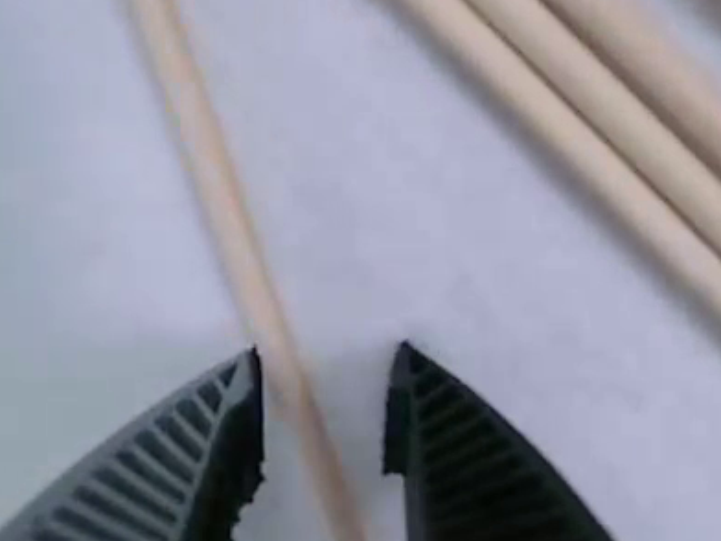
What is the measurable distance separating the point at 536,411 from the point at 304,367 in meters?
0.039

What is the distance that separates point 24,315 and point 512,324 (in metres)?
0.084

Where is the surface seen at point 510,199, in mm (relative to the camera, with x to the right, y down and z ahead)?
(23, -11, 131)

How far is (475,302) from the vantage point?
13.7 centimetres

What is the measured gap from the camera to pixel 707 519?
0.145 metres

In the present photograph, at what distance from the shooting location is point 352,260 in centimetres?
13.7

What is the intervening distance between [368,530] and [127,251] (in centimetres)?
6.6

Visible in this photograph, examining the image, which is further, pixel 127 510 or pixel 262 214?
pixel 262 214

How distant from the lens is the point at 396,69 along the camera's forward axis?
126mm

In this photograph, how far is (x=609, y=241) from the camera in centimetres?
13.1

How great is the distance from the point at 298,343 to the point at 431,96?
0.047m

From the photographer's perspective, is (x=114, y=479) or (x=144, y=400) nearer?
(x=114, y=479)

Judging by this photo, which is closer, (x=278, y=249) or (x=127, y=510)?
(x=127, y=510)

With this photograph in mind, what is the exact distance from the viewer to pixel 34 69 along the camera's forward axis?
0.427 feet

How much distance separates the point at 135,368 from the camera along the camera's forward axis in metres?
0.148

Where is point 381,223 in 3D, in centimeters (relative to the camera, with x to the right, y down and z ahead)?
(0.3, -0.8, 13.4)

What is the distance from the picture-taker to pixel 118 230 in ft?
0.456

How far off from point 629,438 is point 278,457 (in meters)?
0.058

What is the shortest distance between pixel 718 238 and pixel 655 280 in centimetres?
1.2

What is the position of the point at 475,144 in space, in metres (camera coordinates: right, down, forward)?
(0.018, -0.019, 0.129)

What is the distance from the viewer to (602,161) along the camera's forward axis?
12.4cm
